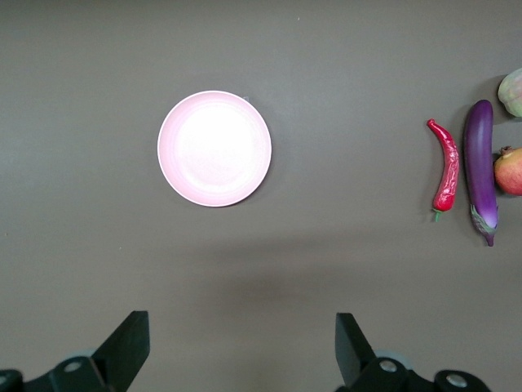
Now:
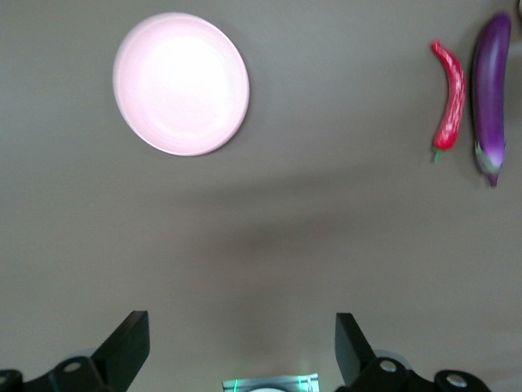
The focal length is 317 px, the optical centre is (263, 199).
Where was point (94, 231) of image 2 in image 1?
[120, 272]
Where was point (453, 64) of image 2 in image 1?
[446, 139]
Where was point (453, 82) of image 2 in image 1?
[447, 154]
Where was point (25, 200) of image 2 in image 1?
[62, 239]
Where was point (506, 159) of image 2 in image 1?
[500, 221]
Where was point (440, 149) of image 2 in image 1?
[439, 210]
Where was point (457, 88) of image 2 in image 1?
[452, 158]
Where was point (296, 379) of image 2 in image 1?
out of view
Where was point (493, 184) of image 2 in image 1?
[490, 244]
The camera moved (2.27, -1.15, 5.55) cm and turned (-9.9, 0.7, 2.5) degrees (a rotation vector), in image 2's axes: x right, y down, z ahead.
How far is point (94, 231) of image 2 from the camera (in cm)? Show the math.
Same point in image 1: (120, 272)
Lens distortion: small
Without the rotation = (120, 272) rotated by (9.9, -0.7, -2.5) degrees = (121, 222)
Disparity in x = 121 - 94 = 27 px
Pixels from centre = 121 - 263 = -142 px
Depth = (focal length · move right - pixels from centre · move ahead) / disparity = (317 · 2.27 - (-142) · 5.55) / 27 = (719.59 - (-788.1)) / 27 = 1507.69 / 27 = 55.8 cm
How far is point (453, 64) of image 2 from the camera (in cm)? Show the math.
Same point in image 1: (446, 139)
Lens distortion: small
Without the rotation = (446, 139) rotated by (9.9, -0.7, -2.5) degrees = (446, 72)
Disparity in y = 72 - 64 = 8 px, too small to triangulate
Depth by eye ≈ 46.1 cm
